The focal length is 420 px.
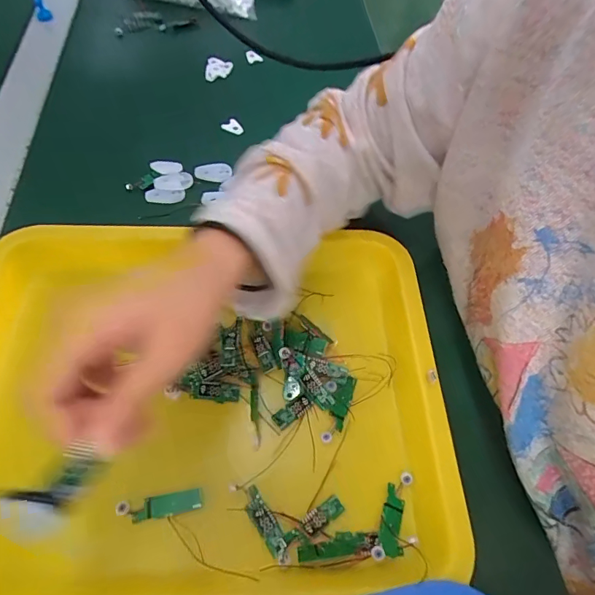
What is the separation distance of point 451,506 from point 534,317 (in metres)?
0.124

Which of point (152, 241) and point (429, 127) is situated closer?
point (429, 127)

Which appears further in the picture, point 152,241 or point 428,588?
point 152,241

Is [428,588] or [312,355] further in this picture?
[312,355]

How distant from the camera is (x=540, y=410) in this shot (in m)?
0.252

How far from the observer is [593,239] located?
0.674 ft

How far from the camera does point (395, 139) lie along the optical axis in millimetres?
283

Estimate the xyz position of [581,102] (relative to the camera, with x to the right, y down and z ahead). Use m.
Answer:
(0.130, -0.089, 0.193)

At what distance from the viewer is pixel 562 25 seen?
0.628 ft

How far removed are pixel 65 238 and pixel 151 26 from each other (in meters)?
0.393

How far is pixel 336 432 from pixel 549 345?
0.473 ft

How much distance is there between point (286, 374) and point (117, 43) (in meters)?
0.514

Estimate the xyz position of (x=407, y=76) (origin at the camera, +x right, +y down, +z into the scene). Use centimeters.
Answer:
(6.9, -13.9, 26.8)

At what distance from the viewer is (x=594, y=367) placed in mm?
207

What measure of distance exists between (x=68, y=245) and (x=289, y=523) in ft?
0.861

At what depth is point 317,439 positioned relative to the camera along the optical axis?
29.3cm

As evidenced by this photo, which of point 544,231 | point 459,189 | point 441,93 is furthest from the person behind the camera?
point 459,189

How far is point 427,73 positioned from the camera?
25.6 centimetres

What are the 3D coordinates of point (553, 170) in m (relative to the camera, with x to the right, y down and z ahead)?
(0.127, -0.063, 0.210)

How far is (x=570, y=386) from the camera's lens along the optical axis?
222 millimetres

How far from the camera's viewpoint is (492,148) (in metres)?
0.250

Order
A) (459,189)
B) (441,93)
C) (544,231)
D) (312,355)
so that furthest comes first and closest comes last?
1. (312,355)
2. (459,189)
3. (441,93)
4. (544,231)

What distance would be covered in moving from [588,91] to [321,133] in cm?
16.7
